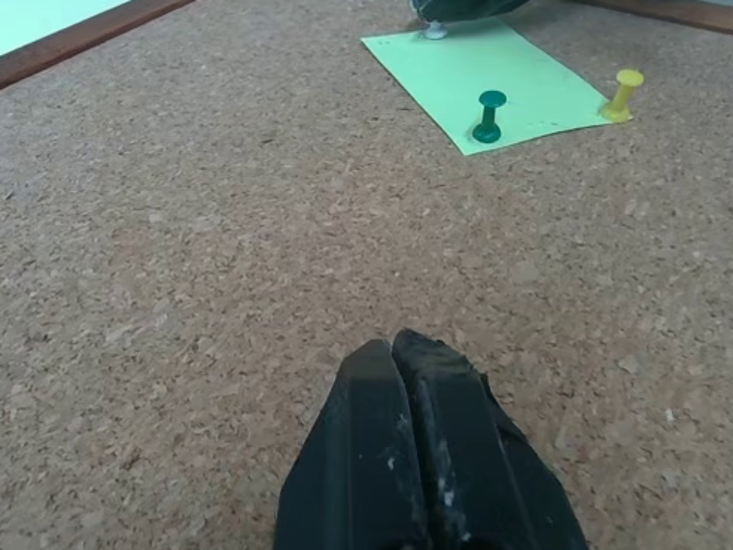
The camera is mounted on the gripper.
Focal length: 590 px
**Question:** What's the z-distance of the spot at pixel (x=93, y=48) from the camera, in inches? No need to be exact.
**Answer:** approximately 8 in

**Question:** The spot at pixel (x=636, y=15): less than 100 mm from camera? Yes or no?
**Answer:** no

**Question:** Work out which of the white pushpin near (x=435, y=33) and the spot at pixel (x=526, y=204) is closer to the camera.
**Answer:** the spot at pixel (x=526, y=204)

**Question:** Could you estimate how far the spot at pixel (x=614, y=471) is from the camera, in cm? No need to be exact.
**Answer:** approximately 9 cm

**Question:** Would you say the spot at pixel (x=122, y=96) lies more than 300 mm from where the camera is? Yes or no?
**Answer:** no

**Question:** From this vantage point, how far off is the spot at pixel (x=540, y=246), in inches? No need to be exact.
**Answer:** approximately 5 in

